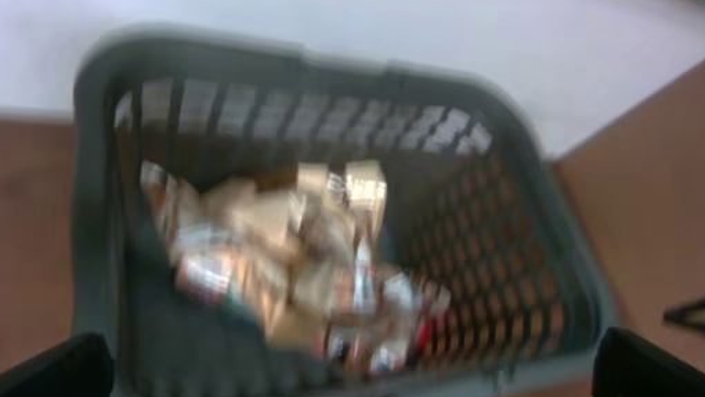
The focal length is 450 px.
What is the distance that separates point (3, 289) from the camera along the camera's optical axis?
435 mm

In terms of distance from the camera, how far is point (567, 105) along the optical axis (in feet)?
2.71

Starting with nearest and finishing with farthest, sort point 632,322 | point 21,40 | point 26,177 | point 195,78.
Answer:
point 195,78
point 21,40
point 26,177
point 632,322

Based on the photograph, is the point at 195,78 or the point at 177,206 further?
the point at 177,206

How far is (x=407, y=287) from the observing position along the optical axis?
0.55 meters

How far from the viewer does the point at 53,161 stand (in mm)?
519

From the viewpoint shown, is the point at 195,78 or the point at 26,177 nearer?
the point at 195,78

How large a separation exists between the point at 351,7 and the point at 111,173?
13.48 inches

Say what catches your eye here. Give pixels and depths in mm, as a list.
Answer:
- packets [292, 262]: 442 mm
- basket [100, 199]: 251 mm

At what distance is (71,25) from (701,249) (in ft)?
3.15

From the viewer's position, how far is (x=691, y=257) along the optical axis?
0.78 metres

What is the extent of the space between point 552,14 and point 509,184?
26.3cm

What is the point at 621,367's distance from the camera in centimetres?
8.6

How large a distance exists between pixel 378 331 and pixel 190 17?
0.41 m

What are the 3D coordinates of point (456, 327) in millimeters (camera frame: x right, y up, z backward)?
(124, -154, -547)

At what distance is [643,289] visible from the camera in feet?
2.79

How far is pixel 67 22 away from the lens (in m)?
0.43

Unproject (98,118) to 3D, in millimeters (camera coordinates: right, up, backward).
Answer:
(-162, 51, -276)
